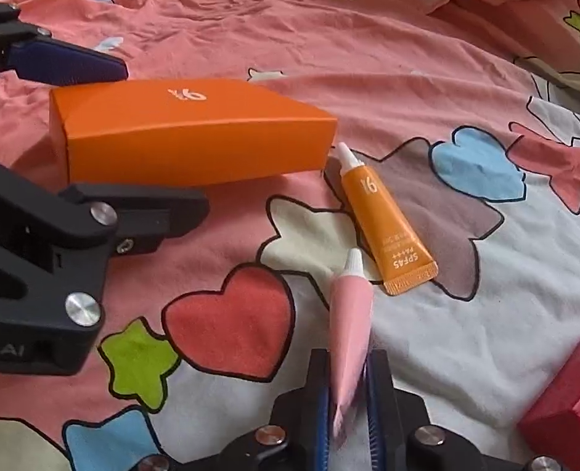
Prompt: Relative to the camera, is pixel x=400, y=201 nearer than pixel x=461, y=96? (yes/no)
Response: yes

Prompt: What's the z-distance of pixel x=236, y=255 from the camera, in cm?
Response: 14.7 cm

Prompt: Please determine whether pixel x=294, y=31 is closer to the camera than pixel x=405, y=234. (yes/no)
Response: no

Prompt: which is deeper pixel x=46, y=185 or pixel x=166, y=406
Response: pixel x=46, y=185

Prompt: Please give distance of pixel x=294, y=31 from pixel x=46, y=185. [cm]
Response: 19.1 cm

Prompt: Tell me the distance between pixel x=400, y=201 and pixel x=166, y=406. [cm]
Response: 13.0 cm

